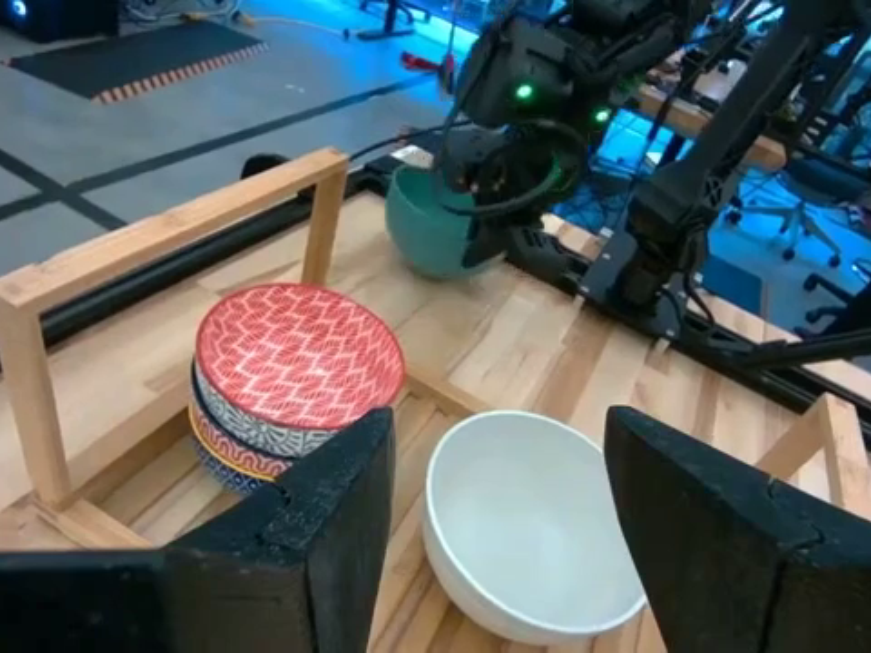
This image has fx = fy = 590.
Prompt: If the camera pans left, does the pink-red patterned bowl at 298,360 leave the frame earlier or later than whatever is at the centre right now? Format: JSON
Response: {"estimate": "later"}

Prompt: In a list sorted by decreasing x-coordinate, would an object exactly at the image centre come after or before the pink-red patterned bowl at 298,360? Format: JSON
Response: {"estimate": "before"}

